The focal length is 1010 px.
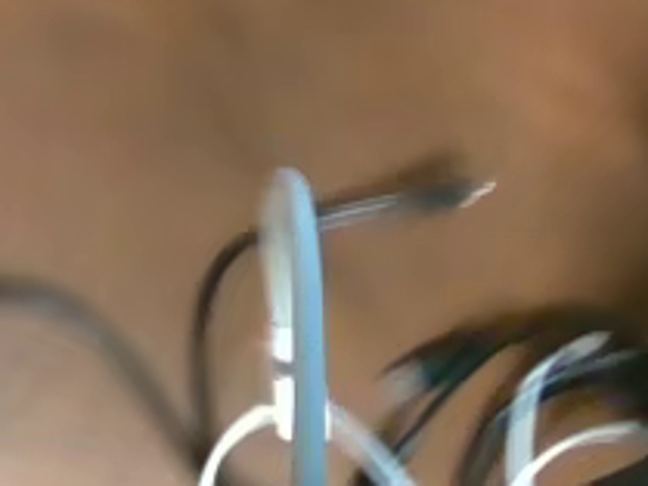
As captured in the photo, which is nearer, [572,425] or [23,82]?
[23,82]

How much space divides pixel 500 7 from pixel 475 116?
0.158 feet

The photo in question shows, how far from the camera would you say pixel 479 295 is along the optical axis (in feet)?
1.321

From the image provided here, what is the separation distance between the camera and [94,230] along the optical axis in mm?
368

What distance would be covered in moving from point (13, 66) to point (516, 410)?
0.764 feet

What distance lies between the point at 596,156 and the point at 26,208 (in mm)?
230

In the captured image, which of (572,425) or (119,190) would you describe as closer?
(119,190)

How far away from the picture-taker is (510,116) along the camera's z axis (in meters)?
0.413

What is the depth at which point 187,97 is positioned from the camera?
380 millimetres

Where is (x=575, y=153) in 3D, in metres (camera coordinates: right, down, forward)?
(0.104, -0.038, 0.419)

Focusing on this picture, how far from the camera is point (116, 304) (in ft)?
1.205

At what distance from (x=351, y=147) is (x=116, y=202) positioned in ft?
0.307

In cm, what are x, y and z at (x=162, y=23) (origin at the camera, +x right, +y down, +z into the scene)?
(-6.2, -8.4, 38.0)

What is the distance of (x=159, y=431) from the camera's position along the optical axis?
368 mm

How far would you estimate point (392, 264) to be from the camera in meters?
0.395

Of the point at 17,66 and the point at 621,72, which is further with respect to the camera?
the point at 621,72

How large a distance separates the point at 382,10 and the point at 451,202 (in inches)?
3.23

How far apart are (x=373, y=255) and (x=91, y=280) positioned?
107 mm

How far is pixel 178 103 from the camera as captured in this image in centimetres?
37.9

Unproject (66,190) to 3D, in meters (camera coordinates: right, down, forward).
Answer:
(-0.094, -0.020, 0.366)

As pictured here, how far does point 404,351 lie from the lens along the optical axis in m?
0.393
